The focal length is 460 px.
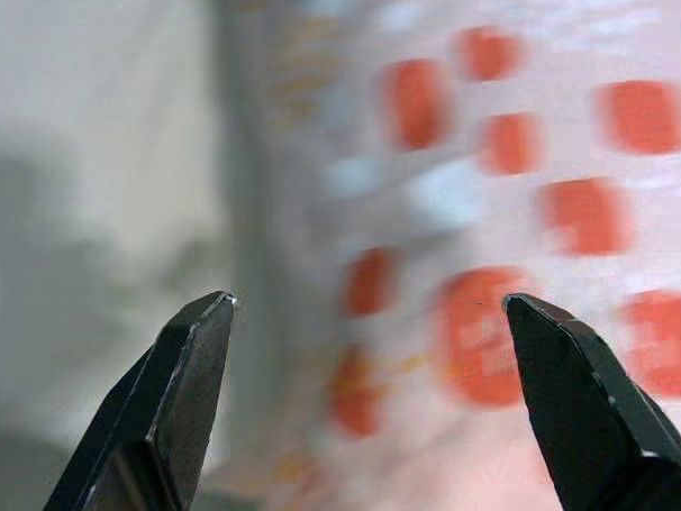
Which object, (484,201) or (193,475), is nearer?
(193,475)

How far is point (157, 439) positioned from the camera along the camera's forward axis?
0.07m

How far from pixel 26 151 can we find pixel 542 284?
292 mm

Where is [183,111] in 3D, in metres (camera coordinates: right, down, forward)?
(-0.102, -0.094, 0.297)

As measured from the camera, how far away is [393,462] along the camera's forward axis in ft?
0.47

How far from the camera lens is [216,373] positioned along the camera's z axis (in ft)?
0.33

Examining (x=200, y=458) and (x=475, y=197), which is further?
(x=475, y=197)

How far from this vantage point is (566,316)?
9.4cm

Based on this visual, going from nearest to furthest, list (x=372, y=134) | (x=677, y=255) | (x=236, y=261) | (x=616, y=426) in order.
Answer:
(x=616, y=426), (x=677, y=255), (x=372, y=134), (x=236, y=261)

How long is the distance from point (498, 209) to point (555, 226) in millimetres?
18

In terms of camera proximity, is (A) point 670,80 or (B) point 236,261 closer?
(A) point 670,80

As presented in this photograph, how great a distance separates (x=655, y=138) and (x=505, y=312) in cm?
7.2

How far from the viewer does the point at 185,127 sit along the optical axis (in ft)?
0.97

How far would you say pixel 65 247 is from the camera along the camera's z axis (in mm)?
265

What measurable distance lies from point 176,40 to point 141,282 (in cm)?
16.5

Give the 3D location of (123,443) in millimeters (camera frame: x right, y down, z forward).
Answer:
(-32, 27, 66)

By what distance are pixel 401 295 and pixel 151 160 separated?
20.4cm

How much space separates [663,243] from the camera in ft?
0.44

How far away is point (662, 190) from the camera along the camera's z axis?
0.450 feet

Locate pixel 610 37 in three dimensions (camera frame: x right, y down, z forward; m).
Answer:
(0.089, -0.072, 0.148)

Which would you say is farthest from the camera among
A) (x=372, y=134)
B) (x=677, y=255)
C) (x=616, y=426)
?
(x=372, y=134)

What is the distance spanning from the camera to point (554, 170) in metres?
0.14

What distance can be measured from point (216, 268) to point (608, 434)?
9.43 inches
